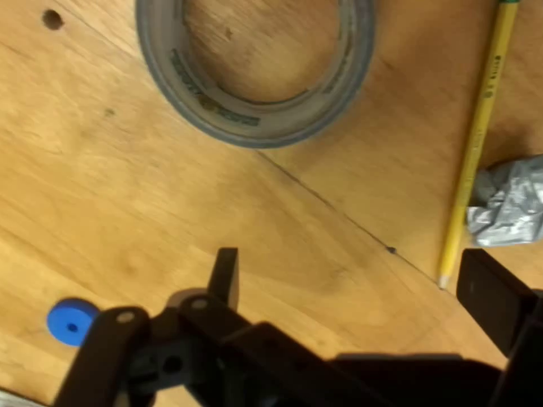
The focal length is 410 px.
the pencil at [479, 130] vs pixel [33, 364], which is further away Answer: Pixel [33, 364]
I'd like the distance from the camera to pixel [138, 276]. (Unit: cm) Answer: About 27.7 cm
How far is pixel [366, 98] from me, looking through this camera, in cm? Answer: About 21.5 cm
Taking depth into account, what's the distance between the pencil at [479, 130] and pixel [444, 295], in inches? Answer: About 4.6 in
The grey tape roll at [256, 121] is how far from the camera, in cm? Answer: About 19.0 cm
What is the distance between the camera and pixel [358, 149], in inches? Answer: About 9.0 in
